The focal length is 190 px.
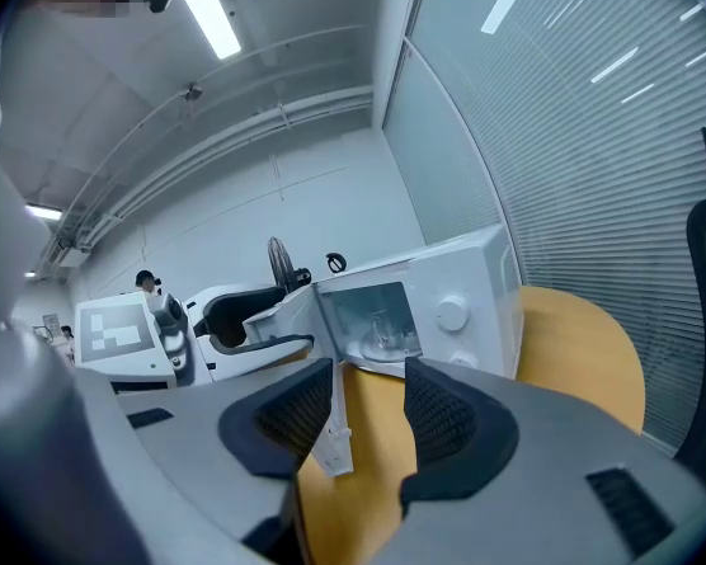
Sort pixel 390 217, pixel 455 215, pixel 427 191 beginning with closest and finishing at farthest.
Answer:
pixel 455 215 → pixel 427 191 → pixel 390 217

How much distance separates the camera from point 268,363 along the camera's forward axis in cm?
15.3

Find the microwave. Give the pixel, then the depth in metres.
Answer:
[452,297], 0.203 metres

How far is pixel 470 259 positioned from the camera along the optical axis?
0.18m

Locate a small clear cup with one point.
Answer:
(381,326)

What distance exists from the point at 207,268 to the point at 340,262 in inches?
76.91

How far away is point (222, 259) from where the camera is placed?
2.17 metres

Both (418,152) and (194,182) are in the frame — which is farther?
(194,182)

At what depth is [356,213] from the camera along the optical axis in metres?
2.05

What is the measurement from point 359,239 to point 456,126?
143.5 cm

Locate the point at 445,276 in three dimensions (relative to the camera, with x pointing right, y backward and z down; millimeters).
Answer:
(106, -207, -6)

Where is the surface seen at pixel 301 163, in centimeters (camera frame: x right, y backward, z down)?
(-65.1, -206.0, -144.5)

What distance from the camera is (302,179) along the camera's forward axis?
6.796 feet

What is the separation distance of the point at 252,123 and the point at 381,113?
4.502ft

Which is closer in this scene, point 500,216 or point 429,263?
point 429,263

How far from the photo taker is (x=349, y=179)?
2.04 m

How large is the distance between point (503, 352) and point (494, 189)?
0.94 m

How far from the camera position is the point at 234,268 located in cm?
216.7

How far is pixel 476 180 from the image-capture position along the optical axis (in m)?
0.84
